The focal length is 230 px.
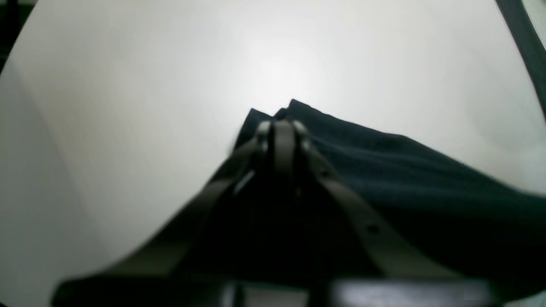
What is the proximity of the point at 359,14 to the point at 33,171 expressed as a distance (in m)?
0.378

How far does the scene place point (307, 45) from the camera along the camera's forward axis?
26.8cm

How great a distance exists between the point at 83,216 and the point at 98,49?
15.5cm

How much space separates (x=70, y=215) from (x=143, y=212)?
0.055 meters

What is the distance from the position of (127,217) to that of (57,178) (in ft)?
0.216

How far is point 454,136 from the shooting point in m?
0.282

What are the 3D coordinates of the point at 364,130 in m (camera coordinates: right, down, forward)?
(0.093, -0.027, 0.248)

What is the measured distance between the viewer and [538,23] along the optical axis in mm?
372

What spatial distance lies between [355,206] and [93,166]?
0.724ft

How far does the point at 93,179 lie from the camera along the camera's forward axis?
0.195 meters

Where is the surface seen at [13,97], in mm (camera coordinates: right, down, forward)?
(-229, -51, 195)

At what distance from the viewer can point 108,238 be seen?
18.8 centimetres

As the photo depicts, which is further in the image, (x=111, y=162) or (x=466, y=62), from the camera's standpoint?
(x=466, y=62)

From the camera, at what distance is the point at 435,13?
1.064 feet

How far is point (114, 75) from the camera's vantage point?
0.217 m

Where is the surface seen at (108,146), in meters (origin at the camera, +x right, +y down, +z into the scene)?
(-0.148, -0.008, 0.203)

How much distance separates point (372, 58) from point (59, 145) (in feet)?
1.095

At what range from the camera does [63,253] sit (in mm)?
179

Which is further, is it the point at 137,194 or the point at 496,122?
the point at 496,122

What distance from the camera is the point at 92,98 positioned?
20.8cm

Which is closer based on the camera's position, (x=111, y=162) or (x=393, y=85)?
(x=111, y=162)
